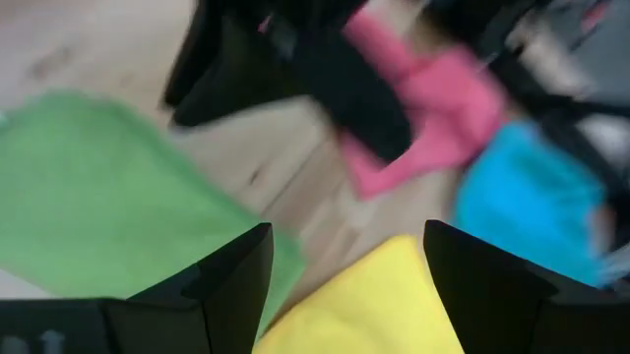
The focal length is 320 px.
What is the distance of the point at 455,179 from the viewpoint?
0.35 meters

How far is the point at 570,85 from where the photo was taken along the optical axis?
492 millimetres

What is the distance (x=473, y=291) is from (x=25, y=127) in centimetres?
24.0

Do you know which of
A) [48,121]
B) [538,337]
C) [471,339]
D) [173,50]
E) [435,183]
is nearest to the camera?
[538,337]

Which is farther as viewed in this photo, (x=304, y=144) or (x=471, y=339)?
(x=304, y=144)

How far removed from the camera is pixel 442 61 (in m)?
0.33

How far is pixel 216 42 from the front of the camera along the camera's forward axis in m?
0.16

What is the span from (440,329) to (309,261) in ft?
0.47

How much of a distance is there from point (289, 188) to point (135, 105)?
12.9cm

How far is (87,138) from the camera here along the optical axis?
0.646 feet

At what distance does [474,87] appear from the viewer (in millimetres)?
342

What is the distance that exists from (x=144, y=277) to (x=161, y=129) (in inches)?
4.13

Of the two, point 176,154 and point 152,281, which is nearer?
point 152,281

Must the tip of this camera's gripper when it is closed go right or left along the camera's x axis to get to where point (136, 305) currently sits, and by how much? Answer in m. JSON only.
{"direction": "left", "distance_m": 0.033}

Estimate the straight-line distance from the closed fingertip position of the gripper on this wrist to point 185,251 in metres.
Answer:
0.14

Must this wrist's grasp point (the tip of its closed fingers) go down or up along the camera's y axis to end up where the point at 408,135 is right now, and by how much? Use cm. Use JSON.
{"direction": "up", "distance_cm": 3.7}

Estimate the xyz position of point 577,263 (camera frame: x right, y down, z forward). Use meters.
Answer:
(0.281, 0.089, 0.341)

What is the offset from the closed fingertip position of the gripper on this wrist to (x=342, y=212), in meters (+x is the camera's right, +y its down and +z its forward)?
(0.011, 0.009, 0.169)

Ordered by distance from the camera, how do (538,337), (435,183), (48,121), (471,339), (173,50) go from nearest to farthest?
(538,337), (471,339), (48,121), (173,50), (435,183)

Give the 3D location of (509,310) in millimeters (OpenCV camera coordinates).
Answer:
(40, 27, 65)

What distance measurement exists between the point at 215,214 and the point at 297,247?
0.07m

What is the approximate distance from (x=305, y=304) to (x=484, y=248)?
0.18 metres

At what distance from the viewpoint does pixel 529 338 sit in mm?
61

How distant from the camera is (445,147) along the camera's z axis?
34.0 cm

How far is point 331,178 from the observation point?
28.2 cm

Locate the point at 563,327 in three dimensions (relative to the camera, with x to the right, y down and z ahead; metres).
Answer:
(0.041, 0.025, 0.053)
